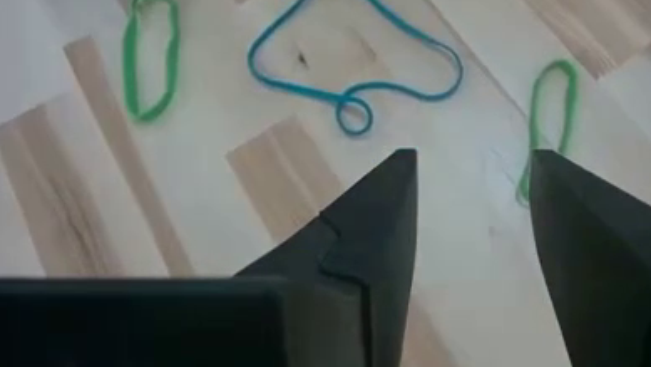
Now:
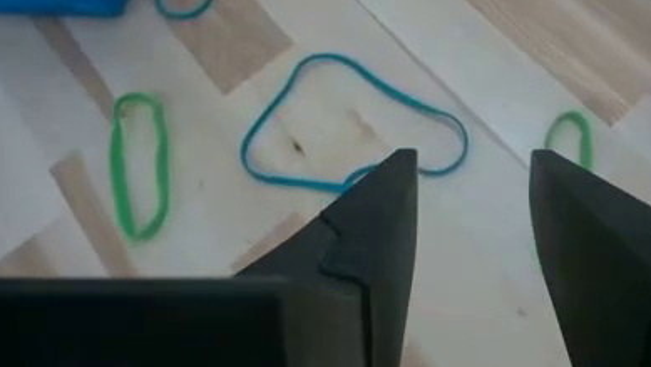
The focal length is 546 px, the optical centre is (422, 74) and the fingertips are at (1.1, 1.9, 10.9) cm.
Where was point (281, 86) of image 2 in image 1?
[293, 2]
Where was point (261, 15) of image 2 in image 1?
out of view
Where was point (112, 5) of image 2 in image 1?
out of view
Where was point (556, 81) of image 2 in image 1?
[551, 32]
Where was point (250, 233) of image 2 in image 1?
[250, 128]
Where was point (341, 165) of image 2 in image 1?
[341, 78]
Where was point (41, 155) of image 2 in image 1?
[56, 33]
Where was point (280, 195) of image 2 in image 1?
[282, 98]
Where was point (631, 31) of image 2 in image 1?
out of view
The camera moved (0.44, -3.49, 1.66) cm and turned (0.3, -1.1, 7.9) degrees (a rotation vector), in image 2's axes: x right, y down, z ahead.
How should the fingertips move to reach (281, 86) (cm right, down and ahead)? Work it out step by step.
In image 1: (293, 2)
Lens distortion: small
Without the rotation = (293, 2) rotated by (-0.3, 1.1, -7.9) degrees = (296, 23)
Disparity in y = 23 − 86 = -63 px
Pixels from centre = 23 − 74 = -51 px
Depth = (focal length × move down − pixels from centre × move ahead) / disparity = (546 × (-3.49) − (-51) × 1.66) / (-63) = (-1905.54 − (-84.66)) / (-63) = -1820.88 / (-63) = 28.9 cm
Right of the camera = (x − centre x) × depth / focal length = (281 − 422) × 28.9 / 546 = -7.5 cm
Down from the camera = (y − centre y) × depth / focal length = (86 − 74) × 28.9 / 546 = 0.6 cm
Offset = (right, down, depth) − fingertips = (-7.5, 0.6, 28.9) − (1.1, 1.9, 10.9) = (-8.6, -1.3, 18.0) cm
Would closing now pinch that exact spot? no
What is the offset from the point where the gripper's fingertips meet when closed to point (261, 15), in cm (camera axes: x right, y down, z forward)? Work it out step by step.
In image 1: out of view, so can't triangulate
Estimated depth ≈ 30.7 cm
Right of the camera = (x − centre x) × depth / focal length = (261 − 422) × 30.7 / 546 = -9.1 cm
Down from the camera = (y − centre y) × depth / focal length = (15 − 74) × 30.7 / 546 = -3.3 cm
Offset = (right, down, depth) − fingertips = (-9.1, -3.3, 30.7) − (1.1, 1.9, 10.9) = (-10.2, -5.2, 19.8) cm
Would closing now pinch that exact spot? no
